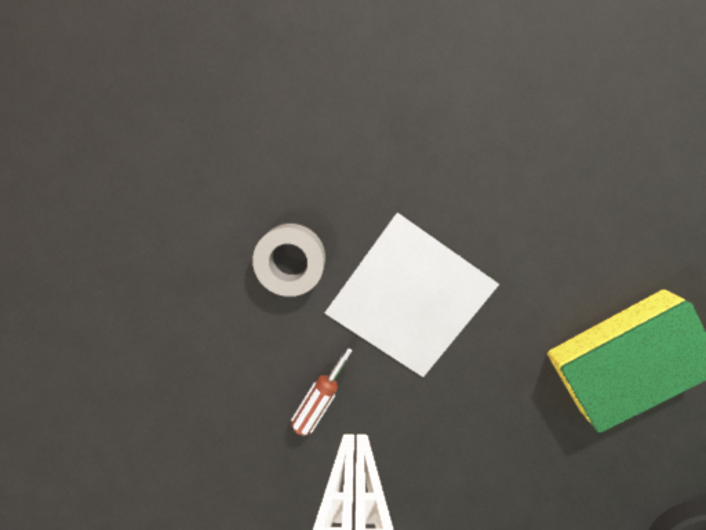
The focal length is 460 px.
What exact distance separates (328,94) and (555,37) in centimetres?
17.5

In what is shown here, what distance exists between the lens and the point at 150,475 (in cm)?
45.1

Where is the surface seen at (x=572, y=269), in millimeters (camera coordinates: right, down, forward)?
(187, 4, 388)

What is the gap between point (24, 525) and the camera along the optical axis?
47.0cm

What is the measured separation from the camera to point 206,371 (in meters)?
0.420

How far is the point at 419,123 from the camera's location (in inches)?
14.16

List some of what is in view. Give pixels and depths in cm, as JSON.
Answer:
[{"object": "tile", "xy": [411, 296], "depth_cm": 39.5}, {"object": "screwdriver", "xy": [319, 398], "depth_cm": 40.2}, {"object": "sponge", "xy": [633, 359], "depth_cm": 37.3}]

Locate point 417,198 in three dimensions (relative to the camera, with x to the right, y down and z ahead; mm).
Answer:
(53, -55, 375)

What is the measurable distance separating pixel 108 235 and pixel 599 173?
1.342 ft

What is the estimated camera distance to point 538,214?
1.236 ft

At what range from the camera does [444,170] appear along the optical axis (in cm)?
36.9

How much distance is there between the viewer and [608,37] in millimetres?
341

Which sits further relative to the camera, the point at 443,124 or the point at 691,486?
the point at 691,486

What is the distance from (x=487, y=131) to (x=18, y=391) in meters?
0.481

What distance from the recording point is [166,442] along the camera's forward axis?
441 millimetres

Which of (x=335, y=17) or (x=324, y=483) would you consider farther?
(x=324, y=483)

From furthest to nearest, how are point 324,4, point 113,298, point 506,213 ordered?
point 113,298 > point 506,213 > point 324,4

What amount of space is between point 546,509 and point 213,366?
0.355m
